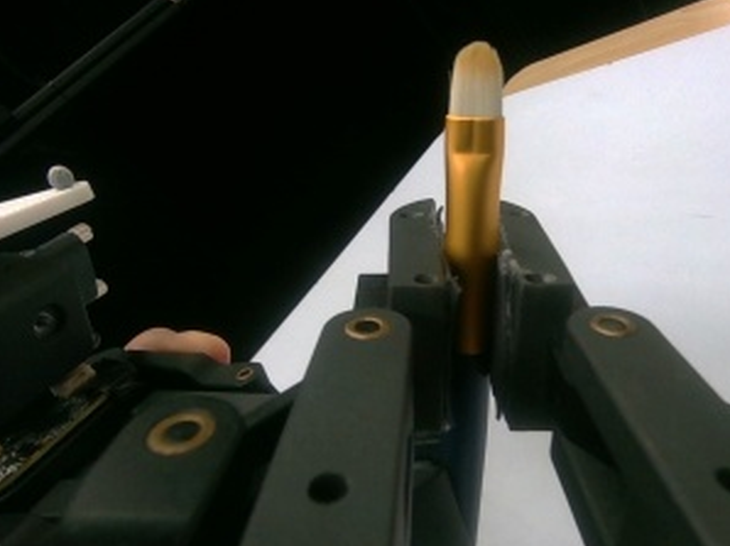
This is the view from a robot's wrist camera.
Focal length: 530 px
<question>Along its longest axis, how long is the gold ferrule at (x=474, y=135)? (in cm) Roughly is fine. Return JSON.</question>
<answer>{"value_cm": 4}</answer>
